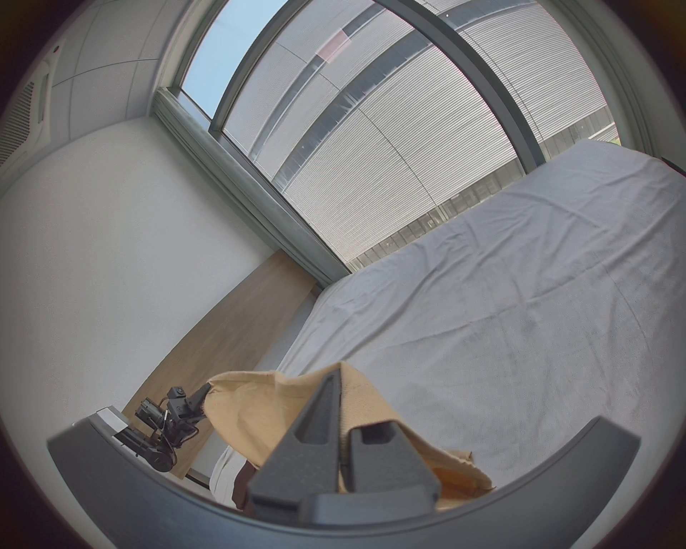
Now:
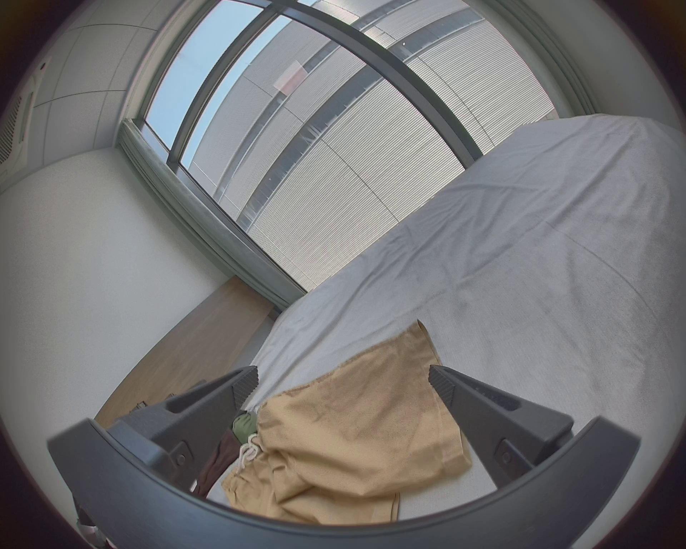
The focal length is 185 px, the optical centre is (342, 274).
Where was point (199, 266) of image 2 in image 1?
[244, 238]
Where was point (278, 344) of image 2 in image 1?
[327, 322]
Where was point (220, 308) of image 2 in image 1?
[267, 282]
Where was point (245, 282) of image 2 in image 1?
[290, 257]
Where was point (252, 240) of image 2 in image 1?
[299, 215]
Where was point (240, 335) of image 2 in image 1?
[285, 309]
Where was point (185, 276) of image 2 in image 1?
[231, 248]
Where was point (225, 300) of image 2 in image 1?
[272, 274]
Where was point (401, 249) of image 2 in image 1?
[466, 249]
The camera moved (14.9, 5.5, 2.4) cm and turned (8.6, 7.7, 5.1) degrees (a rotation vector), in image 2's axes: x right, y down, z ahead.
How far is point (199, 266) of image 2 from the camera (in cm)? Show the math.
Same point in image 1: (244, 238)
Lens distortion: too large to triangulate
Estimated depth ≈ 118.9 cm
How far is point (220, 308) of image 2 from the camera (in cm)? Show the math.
Same point in image 1: (267, 282)
Lens distortion: too large to triangulate
Estimated depth ≈ 107.0 cm
